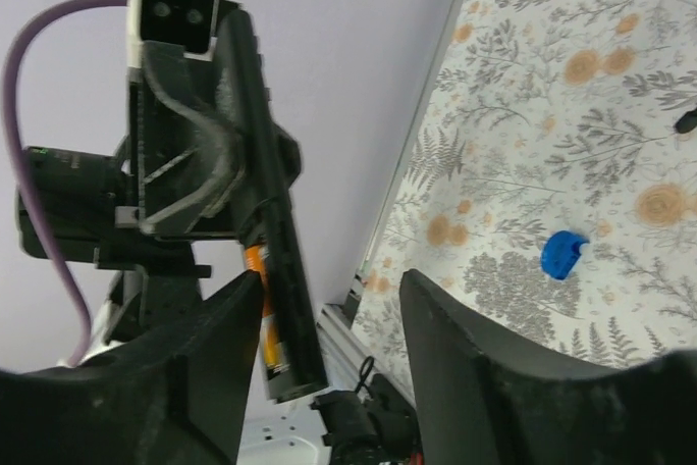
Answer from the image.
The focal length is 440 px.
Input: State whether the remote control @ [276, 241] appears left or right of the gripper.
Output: left
